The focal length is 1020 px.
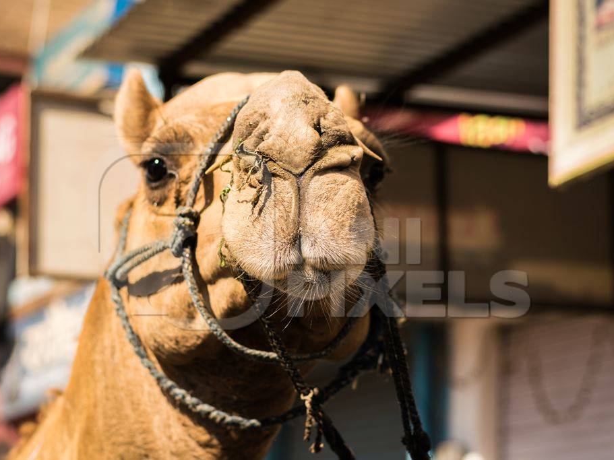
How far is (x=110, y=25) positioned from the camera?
20.5 feet

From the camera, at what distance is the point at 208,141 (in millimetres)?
2694

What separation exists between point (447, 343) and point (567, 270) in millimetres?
2407

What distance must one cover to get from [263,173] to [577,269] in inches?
226

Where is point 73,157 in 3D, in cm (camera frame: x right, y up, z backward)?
(-174, 54, -756)

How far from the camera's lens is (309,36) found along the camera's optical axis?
6453 mm

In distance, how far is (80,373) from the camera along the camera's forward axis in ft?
9.83

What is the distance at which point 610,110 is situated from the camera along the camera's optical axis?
14.4ft

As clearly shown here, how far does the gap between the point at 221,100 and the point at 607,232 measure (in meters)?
5.34

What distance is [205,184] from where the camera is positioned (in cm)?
260

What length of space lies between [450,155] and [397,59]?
0.89 meters

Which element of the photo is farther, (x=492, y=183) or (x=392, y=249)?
(x=492, y=183)

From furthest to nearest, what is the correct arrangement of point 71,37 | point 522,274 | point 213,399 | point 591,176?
point 71,37
point 522,274
point 591,176
point 213,399

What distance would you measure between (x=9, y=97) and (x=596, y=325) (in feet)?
25.1

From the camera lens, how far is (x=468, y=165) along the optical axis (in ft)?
24.4

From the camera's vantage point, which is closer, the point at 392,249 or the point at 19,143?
the point at 392,249

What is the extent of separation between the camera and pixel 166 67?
671 cm

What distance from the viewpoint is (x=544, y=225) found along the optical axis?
295 inches

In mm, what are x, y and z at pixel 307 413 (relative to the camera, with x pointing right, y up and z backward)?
(0, -445, -2469)

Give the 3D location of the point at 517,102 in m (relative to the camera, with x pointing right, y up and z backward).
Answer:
(1.59, 0.97, -7.69)

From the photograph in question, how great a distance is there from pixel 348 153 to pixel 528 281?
536 cm

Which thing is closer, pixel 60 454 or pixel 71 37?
pixel 60 454

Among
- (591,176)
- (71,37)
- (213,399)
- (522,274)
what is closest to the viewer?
(213,399)
